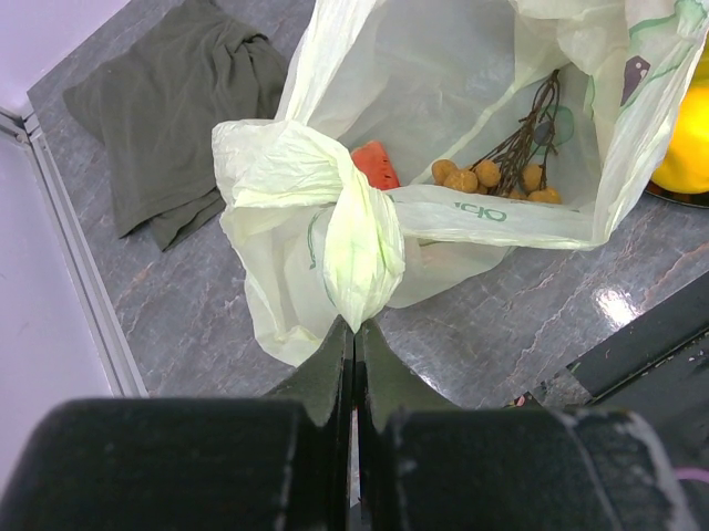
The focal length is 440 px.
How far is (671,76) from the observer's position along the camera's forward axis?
176 millimetres

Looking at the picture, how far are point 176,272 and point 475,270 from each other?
0.318 m

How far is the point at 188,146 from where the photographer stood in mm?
474

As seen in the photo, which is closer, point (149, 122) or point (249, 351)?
point (249, 351)

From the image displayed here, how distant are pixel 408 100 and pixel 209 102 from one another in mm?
219

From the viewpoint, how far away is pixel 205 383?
436mm

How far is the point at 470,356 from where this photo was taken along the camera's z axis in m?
0.370

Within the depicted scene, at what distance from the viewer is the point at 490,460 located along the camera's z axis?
31 millimetres

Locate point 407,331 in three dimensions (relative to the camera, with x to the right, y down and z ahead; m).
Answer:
(0.042, 0.058, 0.391)

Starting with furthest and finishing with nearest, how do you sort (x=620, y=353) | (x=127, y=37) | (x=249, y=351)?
(x=127, y=37) > (x=249, y=351) > (x=620, y=353)

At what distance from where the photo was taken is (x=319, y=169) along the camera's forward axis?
0.147m

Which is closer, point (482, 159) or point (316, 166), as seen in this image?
point (316, 166)

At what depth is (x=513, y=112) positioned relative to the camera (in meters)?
0.397

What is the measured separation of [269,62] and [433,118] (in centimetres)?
19.6

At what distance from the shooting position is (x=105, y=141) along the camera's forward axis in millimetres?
505

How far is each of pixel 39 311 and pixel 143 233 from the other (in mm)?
153

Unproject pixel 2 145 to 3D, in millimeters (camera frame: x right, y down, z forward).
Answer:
(-517, -176, 619)
